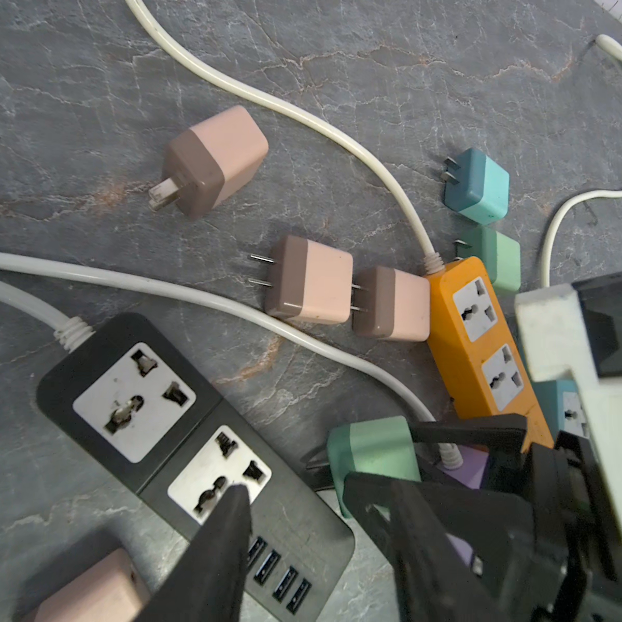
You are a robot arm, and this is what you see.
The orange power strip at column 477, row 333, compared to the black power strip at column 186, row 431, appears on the right side in the image.
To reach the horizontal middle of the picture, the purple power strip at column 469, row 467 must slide left.
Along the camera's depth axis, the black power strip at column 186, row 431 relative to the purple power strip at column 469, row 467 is closer.
